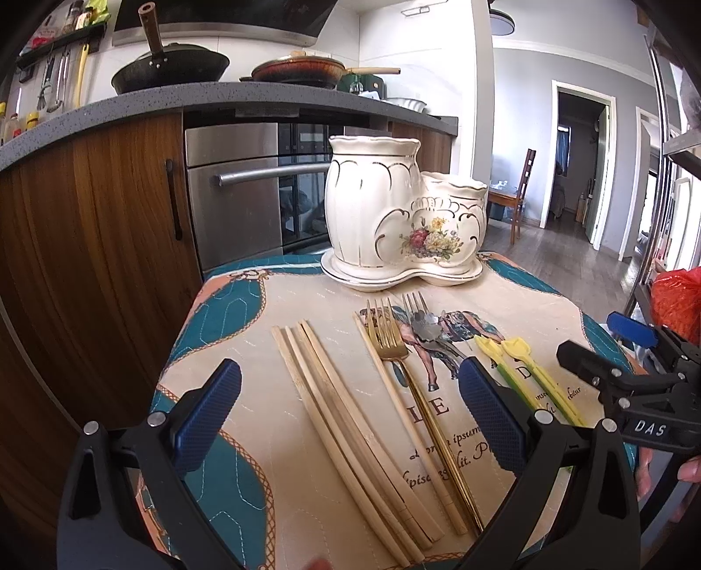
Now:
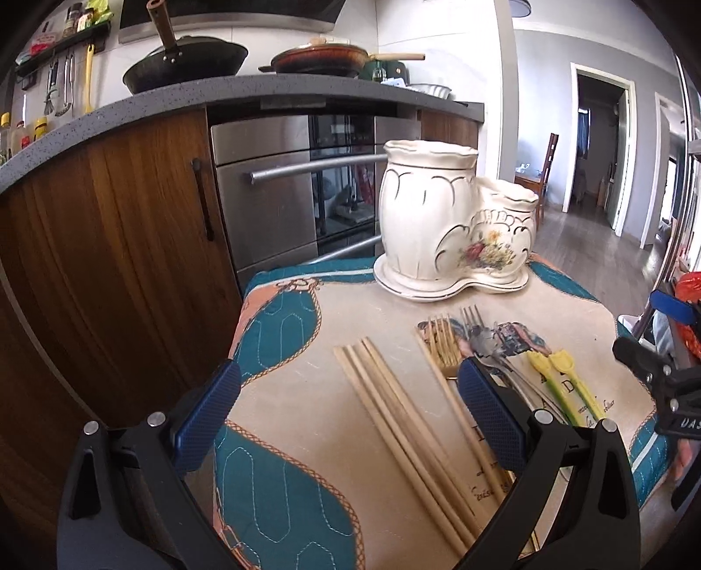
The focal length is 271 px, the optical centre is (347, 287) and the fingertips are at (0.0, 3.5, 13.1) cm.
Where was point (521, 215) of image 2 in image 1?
[467, 202]
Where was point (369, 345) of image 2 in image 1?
[307, 328]
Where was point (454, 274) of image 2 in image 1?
[398, 262]
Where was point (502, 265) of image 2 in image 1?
[449, 253]
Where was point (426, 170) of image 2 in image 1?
[365, 157]
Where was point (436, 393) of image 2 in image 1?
[370, 373]
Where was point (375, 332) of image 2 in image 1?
[316, 317]
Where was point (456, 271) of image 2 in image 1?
[400, 258]
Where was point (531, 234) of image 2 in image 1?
[479, 223]
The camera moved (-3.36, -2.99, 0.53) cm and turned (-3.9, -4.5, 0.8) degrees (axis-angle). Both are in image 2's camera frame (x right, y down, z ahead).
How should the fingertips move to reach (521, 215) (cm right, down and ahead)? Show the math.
Match in image 1: (467, 202)
Lens distortion: too large to triangulate
Depth ~ 21.1 cm
Right of the camera ~ 16.5 cm
Down from the camera ~ -6.8 cm
From the fingertips = (right, down, depth) - fingertips = (16.5, -6.8, 21.1) - (0.0, 3.5, 13.1) = (16.5, -10.3, 8.0) cm
If I closed now, would that point be between the fingertips? no
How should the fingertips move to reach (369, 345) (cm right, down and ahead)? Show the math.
Match in image 1: (307, 328)
Lens distortion: small
Without the rotation = (307, 328) rotated by (3.9, 4.5, -0.8) degrees = (329, 309)
Parallax in x = 329 - 369 = -40 px
Pixels from centre = 329 - 347 = -18 px
Depth = (focal length * move right - pixels from centre * move ahead) / parallax = (271 * (-3.36) - (-18) * 0.53) / (-40) = (-910.56 - (-9.54)) / (-40) = -901.02 / (-40) = 22.5 cm
Right of the camera = (x - centre x) * depth / focal length = (369 - 347) * 22.5 / 271 = 1.8 cm
Down from the camera = (y - centre y) * depth / focal length = (345 - 287) * 22.5 / 271 = 4.8 cm
From the fingertips = (right, down, depth) - fingertips = (1.8, 4.8, 22.5) - (0.0, 3.5, 13.1) = (1.8, 1.3, 9.4) cm
If I closed now, would that point be between the fingertips? no
